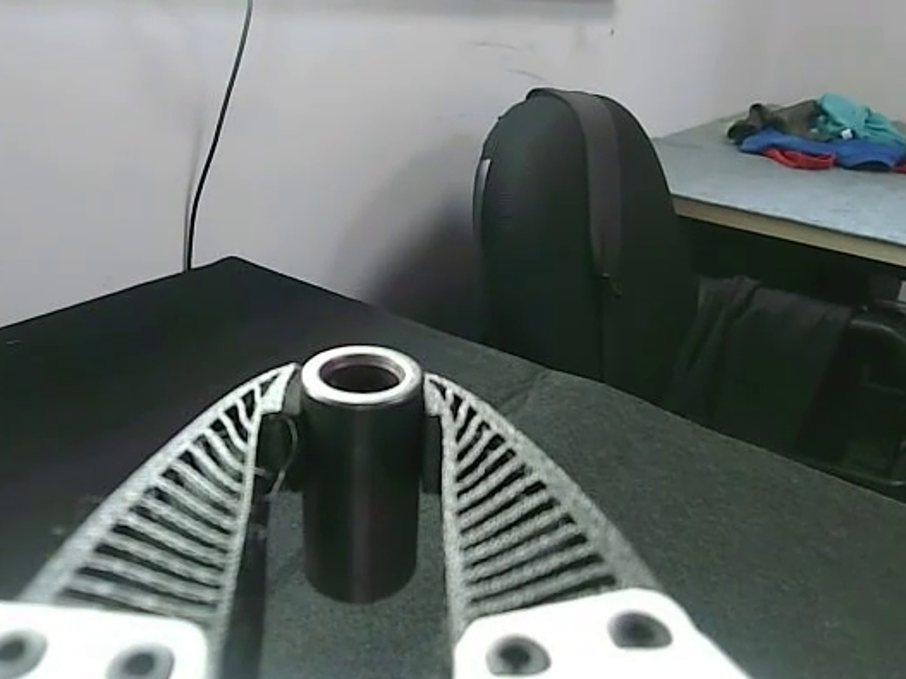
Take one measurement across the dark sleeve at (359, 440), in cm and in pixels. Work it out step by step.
Physical size: about 4.2 cm
Endpoints: (349, 602), (365, 346)
Size in the image = sqrt((365 - 349)^2 + (602 - 346)^2) = 256 px
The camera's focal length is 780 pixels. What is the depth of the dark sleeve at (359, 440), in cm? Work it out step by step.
Distance = focal length * physical size / size in the image = 780 * 4.2 / 256 = 12.8 cm
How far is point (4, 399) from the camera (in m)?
0.427
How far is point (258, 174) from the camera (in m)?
0.668
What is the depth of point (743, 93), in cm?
144.7
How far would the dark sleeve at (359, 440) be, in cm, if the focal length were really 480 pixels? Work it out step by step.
Distance = focal length * physical size / size in the image = 480 * 4.2 / 256 = 7.9 cm
